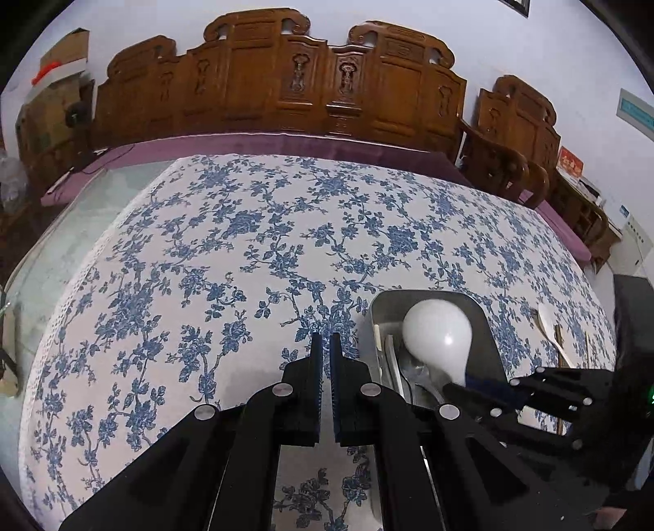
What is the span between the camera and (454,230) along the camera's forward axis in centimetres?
40.2

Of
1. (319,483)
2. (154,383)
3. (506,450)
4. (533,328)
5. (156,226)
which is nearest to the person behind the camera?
(506,450)

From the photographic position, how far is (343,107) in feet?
3.113

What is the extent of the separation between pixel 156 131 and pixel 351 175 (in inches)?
46.99

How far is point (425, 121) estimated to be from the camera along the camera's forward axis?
3.180 ft

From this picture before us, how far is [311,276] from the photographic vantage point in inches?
11.35

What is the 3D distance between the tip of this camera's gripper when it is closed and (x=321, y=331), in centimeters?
11.3

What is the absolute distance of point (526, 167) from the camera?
56.6 cm

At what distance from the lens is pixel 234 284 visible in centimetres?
26.5

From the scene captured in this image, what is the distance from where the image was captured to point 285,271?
28.9 cm

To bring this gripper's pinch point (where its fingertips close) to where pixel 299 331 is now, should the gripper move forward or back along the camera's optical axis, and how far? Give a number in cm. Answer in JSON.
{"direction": "forward", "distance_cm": 10.8}

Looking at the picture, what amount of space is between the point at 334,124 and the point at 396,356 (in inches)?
42.94

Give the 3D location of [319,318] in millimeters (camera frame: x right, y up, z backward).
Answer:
(-8, -41, -252)

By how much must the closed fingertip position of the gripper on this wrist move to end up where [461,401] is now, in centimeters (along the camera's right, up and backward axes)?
(9.2, -5.0, -0.8)

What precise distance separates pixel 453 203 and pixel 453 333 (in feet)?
1.352

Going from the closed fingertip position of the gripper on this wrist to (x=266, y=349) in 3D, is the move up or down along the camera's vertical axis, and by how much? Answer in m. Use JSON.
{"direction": "down", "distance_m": 0.032}

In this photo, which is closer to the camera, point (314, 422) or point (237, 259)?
point (314, 422)

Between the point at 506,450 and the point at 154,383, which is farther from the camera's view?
the point at 154,383

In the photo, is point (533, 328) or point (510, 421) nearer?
point (510, 421)

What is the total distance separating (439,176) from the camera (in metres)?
0.847

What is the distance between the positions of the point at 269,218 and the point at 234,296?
144 millimetres

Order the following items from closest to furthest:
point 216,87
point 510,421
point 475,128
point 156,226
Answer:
1. point 510,421
2. point 156,226
3. point 216,87
4. point 475,128

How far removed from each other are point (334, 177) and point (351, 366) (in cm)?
43.7

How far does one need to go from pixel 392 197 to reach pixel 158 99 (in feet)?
4.357

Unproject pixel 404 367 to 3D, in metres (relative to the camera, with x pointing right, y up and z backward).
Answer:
(0.070, -0.081, -0.210)

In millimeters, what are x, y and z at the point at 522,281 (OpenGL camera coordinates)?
(339, -5, -339)

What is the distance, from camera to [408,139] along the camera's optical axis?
1.022 metres
